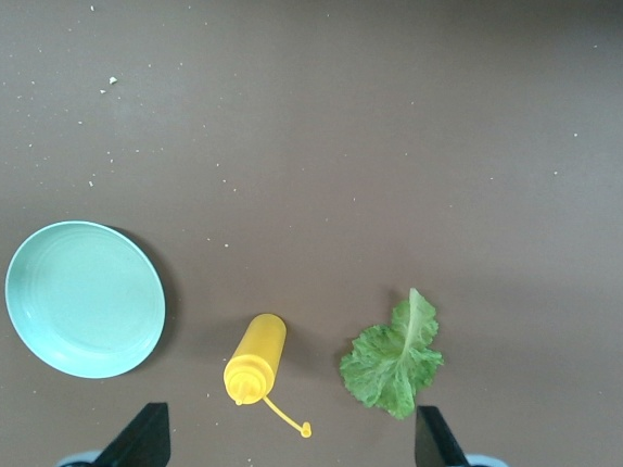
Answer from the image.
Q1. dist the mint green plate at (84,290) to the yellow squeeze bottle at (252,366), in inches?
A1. That's roughly 11.0 in.

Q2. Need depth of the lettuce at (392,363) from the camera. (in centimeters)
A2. It's about 50.8 cm away.

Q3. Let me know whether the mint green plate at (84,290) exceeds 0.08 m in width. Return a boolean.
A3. True

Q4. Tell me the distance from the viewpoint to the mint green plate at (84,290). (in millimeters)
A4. It's roughly 523 mm from the lens.

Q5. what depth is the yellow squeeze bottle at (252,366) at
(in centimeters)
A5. It's about 38.3 cm away.

